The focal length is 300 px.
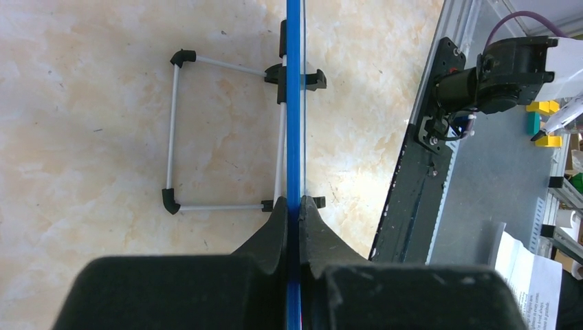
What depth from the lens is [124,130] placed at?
0.268m

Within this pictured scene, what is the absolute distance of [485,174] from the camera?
57.6 cm

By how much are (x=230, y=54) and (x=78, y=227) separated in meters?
0.218

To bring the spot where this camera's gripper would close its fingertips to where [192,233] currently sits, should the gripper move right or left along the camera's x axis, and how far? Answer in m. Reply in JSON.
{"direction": "left", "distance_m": 0.104}

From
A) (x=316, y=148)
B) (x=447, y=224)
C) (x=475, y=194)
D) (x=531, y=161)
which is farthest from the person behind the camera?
(x=531, y=161)

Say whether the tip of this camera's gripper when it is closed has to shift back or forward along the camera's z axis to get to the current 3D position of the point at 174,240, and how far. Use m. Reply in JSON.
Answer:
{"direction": "forward", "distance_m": 0.140}

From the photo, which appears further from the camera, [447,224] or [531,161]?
[531,161]

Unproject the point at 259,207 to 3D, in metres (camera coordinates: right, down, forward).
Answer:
(-0.042, 0.048, 0.336)

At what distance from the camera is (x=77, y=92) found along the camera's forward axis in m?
0.250

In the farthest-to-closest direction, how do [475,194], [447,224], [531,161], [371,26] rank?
[531,161]
[475,194]
[447,224]
[371,26]

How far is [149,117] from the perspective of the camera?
278 millimetres

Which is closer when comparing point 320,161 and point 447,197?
point 320,161

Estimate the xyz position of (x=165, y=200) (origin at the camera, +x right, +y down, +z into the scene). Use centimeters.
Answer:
(-12.5, 3.4, 28.2)

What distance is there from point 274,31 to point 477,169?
0.460m

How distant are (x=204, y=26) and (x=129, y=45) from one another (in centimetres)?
7.6

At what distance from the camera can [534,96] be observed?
38.3cm

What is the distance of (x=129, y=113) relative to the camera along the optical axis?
0.270 meters

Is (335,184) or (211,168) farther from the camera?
(335,184)

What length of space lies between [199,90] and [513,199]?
0.675m

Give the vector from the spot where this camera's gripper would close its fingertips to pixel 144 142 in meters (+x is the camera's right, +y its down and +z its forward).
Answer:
(-0.142, -0.040, 0.127)

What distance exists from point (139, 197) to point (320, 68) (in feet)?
0.846

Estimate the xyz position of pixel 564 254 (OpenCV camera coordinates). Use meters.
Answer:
(0.671, 0.224, 0.734)

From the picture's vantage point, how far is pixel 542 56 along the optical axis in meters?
0.361

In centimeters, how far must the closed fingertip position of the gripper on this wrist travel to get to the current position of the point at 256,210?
19.3

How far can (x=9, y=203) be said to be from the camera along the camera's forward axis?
0.747 ft

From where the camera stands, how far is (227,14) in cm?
31.9

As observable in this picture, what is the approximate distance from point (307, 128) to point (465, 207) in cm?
36.1
